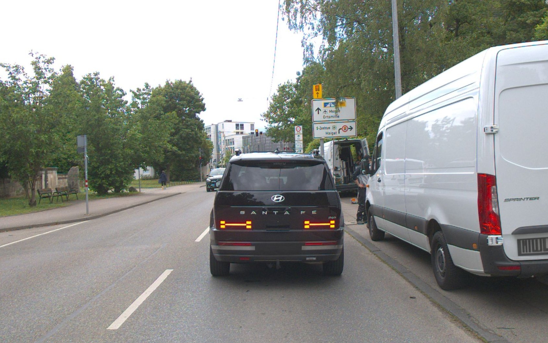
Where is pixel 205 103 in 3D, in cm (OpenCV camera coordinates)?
(-794, -750, 6074)

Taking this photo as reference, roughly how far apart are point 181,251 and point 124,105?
26455mm

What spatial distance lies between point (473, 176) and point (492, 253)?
0.78 m

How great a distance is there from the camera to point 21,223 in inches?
685

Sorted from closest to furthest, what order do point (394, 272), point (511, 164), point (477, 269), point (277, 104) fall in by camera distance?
1. point (511, 164)
2. point (477, 269)
3. point (394, 272)
4. point (277, 104)

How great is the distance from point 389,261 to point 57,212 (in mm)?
17059

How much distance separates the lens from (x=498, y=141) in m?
5.06

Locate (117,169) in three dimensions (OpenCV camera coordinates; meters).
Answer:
(-10.00, -0.14, 33.60)

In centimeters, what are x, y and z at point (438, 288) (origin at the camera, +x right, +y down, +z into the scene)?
(204, 138, 650)

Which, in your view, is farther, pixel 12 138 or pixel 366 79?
pixel 12 138

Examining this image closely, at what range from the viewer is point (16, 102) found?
22769 millimetres

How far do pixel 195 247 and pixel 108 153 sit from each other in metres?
24.7

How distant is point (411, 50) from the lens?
2068cm

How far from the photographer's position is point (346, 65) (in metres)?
23.3

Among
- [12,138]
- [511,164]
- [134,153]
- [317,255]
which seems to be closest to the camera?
[511,164]

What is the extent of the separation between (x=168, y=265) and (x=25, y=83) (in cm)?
1730

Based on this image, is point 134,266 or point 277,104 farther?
point 277,104

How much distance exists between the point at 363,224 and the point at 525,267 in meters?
8.82

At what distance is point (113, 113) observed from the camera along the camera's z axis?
32818mm

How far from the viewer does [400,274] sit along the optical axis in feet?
24.8

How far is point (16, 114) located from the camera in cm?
2203

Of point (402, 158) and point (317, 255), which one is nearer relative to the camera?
point (317, 255)

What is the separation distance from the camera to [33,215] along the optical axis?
20.8 m
